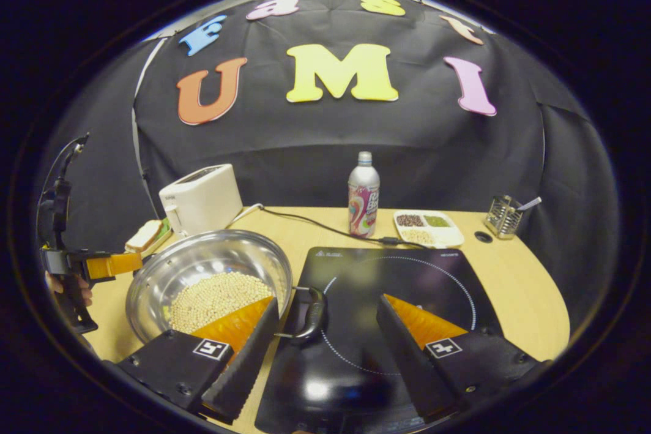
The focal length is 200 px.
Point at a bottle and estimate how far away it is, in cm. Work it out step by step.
Pixel: (363, 194)
Edge pixels: (348, 194), (379, 194)
Size in pixels = 379 - 348 = 31 px
Real size: about 6.5 cm
Depth = focal length * real size / size in pixels = 200 * 6.5 / 31 = 41.9 cm
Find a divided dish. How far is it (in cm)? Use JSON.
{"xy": [428, 226], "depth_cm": 44.0}
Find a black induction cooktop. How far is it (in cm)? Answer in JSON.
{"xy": [415, 281], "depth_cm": 25.5}
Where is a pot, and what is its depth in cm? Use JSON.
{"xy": [200, 258], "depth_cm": 31.8}
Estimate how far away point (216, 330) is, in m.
0.087
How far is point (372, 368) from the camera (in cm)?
14.8
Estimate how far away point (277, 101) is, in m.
0.519
